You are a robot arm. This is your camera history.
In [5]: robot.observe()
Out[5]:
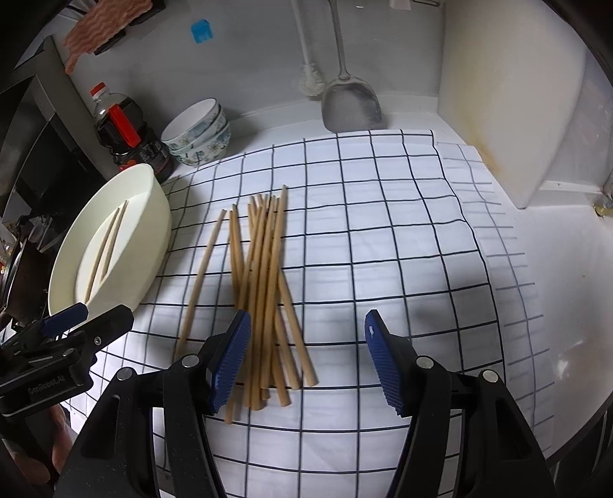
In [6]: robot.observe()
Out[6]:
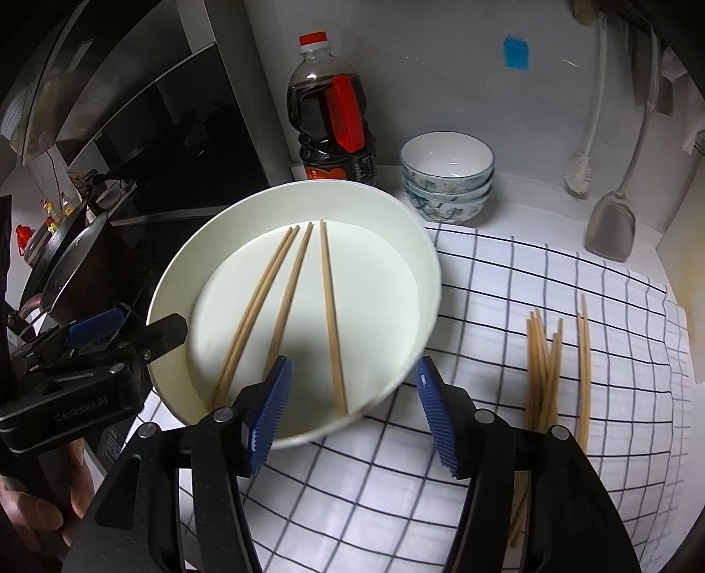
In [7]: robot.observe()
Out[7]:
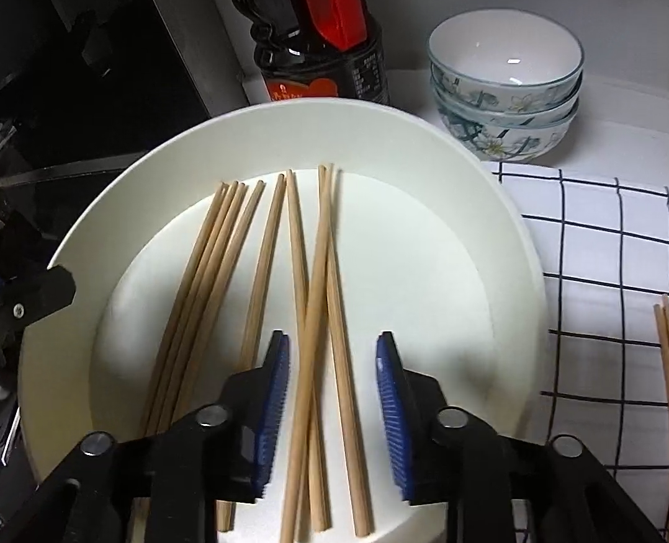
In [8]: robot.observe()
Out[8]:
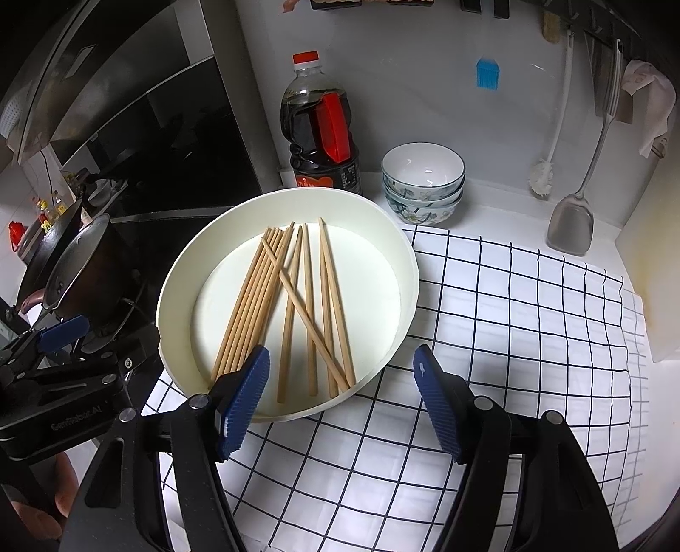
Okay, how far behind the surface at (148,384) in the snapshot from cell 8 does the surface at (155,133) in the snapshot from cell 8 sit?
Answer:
5.5 cm
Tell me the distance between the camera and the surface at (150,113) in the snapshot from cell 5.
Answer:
33.4 cm
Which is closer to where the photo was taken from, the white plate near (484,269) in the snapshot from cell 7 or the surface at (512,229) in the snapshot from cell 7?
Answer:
the surface at (512,229) in the snapshot from cell 7
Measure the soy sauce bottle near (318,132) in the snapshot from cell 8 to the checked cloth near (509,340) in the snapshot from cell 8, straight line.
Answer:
35.3 cm
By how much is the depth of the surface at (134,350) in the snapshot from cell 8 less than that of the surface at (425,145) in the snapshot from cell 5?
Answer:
17.4 cm
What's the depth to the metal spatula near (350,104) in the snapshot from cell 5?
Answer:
29.3 cm
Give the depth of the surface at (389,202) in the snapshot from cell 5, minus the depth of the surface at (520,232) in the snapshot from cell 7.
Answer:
10.9 cm
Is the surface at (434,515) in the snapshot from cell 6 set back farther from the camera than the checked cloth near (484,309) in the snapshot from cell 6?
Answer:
no
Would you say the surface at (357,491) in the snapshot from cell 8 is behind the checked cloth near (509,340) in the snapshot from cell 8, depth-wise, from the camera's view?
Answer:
no
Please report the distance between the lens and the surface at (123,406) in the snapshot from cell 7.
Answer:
20.6 cm
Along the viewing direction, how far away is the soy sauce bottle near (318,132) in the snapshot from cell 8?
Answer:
29.8 cm
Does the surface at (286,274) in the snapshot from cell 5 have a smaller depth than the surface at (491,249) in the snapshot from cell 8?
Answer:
yes
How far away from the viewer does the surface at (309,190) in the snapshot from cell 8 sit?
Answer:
33.1 cm
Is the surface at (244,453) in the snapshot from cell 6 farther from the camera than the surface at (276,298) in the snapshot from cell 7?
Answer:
no
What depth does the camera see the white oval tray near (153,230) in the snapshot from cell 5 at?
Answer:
24.3 cm
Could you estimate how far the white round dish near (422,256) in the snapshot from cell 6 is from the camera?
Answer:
23.2 cm
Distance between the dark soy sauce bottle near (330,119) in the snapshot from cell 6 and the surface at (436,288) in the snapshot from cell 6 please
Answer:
22.9 cm
